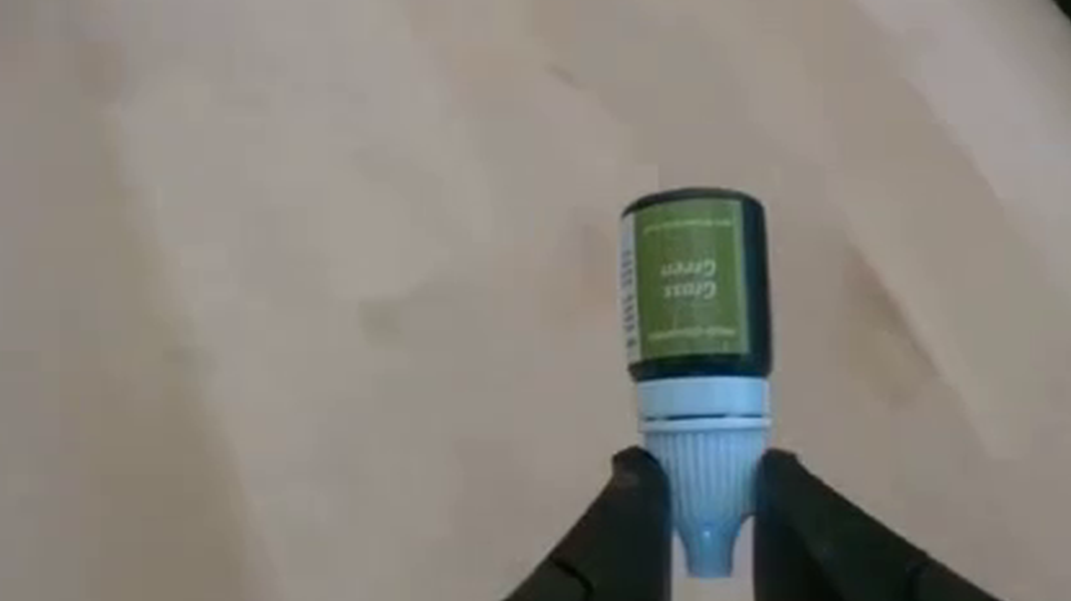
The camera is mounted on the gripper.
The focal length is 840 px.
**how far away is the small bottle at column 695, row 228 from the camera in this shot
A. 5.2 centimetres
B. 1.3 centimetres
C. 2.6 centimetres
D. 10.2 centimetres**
D. 10.2 centimetres

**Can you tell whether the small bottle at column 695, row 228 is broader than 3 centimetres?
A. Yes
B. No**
B. No

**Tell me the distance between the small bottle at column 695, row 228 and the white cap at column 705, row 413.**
2.3 centimetres

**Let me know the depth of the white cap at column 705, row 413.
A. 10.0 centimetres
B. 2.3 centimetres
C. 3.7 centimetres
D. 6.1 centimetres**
A. 10.0 centimetres

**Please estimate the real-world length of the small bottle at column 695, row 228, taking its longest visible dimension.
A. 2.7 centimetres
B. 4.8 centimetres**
B. 4.8 centimetres

